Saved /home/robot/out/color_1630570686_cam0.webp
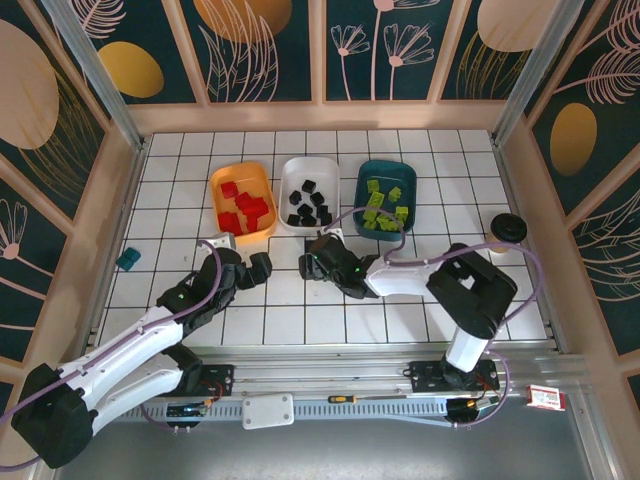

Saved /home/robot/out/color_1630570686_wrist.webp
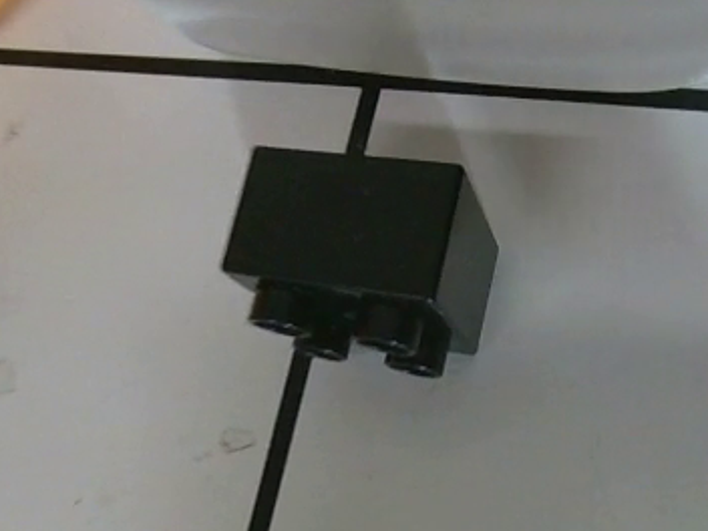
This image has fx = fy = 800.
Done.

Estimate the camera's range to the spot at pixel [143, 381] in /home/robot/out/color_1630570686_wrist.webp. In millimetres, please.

146 millimetres.

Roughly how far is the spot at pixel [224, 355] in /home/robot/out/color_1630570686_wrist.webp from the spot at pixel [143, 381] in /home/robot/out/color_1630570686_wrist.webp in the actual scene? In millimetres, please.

17 millimetres.

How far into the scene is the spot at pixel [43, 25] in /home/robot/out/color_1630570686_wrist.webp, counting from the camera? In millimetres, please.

183 millimetres.

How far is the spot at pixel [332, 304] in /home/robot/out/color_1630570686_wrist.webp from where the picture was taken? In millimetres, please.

111 millimetres.

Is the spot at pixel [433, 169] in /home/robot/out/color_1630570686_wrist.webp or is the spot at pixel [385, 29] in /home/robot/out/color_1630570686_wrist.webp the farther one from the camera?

The spot at pixel [385, 29] in /home/robot/out/color_1630570686_wrist.webp.

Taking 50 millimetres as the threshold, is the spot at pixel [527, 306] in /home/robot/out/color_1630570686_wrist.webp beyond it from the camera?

Yep.

